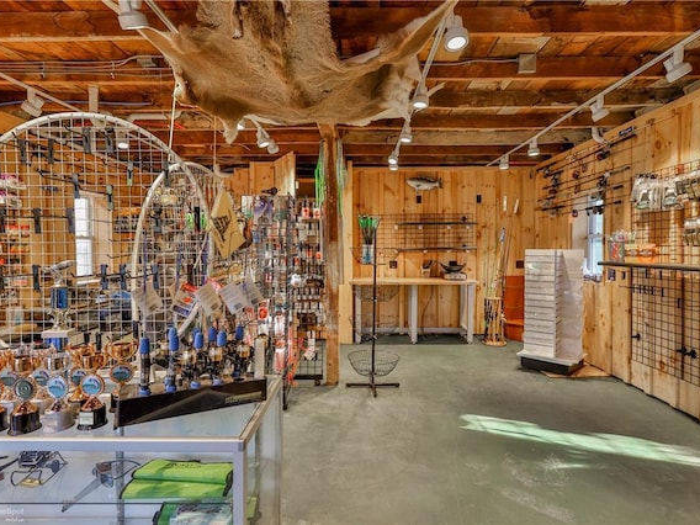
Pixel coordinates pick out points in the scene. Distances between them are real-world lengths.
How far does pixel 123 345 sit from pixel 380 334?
5.23 metres

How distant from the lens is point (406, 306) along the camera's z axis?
22.1 ft

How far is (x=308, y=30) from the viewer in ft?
3.55

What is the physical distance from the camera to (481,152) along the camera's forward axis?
18.8ft

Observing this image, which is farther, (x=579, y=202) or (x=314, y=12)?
(x=579, y=202)

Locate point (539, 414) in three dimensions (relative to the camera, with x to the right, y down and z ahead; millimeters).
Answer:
(1667, 1340, 3450)

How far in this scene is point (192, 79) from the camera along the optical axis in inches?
51.3

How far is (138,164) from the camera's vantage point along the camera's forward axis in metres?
2.09

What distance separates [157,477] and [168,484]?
0.19 ft

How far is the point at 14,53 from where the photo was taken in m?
3.07

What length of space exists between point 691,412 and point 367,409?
2.83 metres

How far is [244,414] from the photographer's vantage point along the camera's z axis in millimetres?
1357

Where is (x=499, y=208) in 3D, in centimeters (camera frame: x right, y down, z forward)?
(251, -90, 659)

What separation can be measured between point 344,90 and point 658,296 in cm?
394

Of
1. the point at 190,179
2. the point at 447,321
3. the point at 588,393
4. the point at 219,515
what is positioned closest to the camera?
the point at 219,515

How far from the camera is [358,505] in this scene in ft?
7.41

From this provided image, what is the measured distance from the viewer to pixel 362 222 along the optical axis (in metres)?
6.20

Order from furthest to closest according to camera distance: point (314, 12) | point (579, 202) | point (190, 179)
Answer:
1. point (579, 202)
2. point (190, 179)
3. point (314, 12)

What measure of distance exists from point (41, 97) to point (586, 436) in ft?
18.0

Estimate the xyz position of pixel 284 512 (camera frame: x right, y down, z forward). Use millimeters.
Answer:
(-365, 1388, 2212)

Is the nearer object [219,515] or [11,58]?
[219,515]

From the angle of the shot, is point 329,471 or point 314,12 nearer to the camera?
point 314,12

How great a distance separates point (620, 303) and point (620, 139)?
1.80 m
